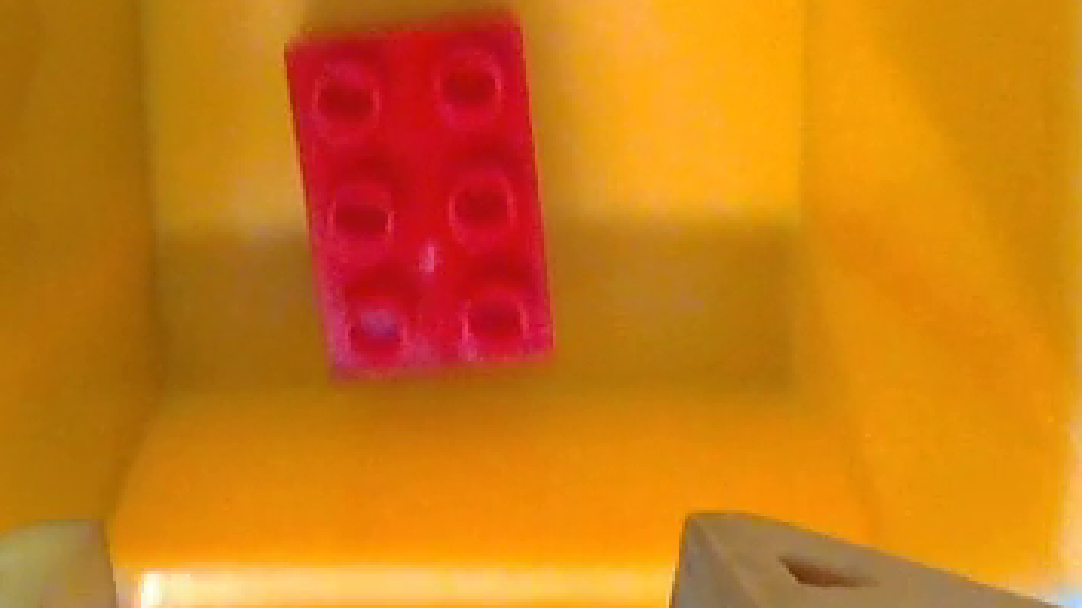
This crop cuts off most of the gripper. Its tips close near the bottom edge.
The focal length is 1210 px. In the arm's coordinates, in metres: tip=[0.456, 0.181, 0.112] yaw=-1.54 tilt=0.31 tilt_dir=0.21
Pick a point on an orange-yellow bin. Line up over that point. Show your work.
Orange-yellow bin: pixel (952, 7)
Spot straight below the gripper: (418, 304)
Error right in the picture ≈ 0.059 m
Error up in the picture ≈ 0.041 m
Picture right, in the arm's axes = (cos(yaw), sin(yaw)) = (cos(-1.54), sin(-1.54)) = (0.031, -1.000)
Picture up, in the arm's axes = (-sin(yaw), cos(yaw)) = (1.000, 0.031)
Move = error right × picture right + error up × picture up = 0.059 × (0.031, -1.000) + 0.041 × (1.000, 0.031) = (0.043, -0.058) m
New position = tip + move = (0.456, 0.181) + (0.043, -0.058) = (0.499, 0.123) m
Distance to move = √(0.043² + (-0.058)²) = 0.072 m
Lined up before the move (within 0.02 m)? 0.072 ≥ 0.02, so no
